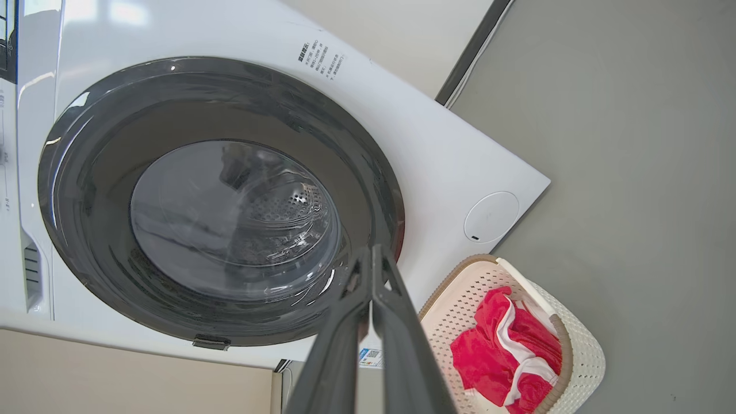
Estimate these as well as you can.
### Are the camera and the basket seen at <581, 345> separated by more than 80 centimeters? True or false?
False

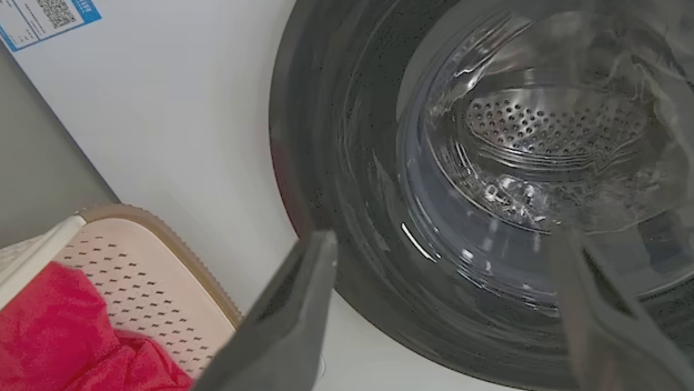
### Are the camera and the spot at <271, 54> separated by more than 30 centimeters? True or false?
True

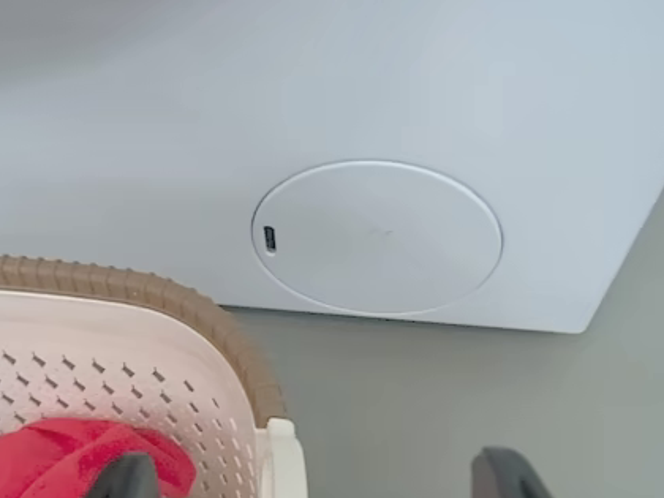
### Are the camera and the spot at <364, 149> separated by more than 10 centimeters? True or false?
True

